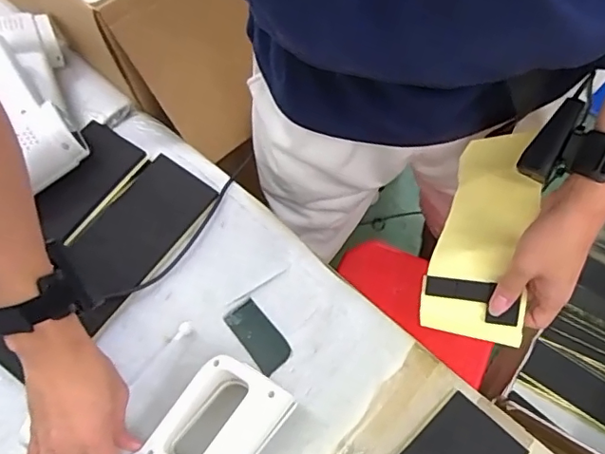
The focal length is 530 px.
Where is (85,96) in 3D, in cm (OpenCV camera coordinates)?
(-28.8, -16.9, 74.6)

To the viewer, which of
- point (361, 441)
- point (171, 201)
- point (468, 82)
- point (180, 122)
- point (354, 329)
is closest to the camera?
point (468, 82)

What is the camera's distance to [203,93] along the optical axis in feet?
2.385

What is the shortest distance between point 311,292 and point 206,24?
1.201 feet

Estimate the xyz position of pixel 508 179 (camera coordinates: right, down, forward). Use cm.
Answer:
(20.6, -4.5, 52.7)

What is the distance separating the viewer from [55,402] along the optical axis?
1.362ft

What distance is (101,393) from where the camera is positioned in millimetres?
436

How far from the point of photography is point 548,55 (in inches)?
15.07

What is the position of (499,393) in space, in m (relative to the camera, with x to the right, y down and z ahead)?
(0.327, 0.277, 0.837)

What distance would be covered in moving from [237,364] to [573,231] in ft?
1.035

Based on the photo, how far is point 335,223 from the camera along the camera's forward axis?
78.6 cm

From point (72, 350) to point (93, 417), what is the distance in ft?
0.188

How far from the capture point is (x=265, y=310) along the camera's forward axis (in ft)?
1.959

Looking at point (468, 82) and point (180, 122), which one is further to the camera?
point (180, 122)

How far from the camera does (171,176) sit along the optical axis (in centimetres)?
92.9

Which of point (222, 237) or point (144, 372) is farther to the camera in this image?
point (222, 237)

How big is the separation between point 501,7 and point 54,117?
499 mm

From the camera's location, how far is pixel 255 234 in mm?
634

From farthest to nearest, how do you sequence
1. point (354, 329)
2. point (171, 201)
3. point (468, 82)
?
point (171, 201) → point (354, 329) → point (468, 82)

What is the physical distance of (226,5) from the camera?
0.724 meters

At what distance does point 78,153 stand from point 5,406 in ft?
0.961

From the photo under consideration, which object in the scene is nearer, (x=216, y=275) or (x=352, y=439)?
(x=352, y=439)

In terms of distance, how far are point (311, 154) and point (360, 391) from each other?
0.268 meters
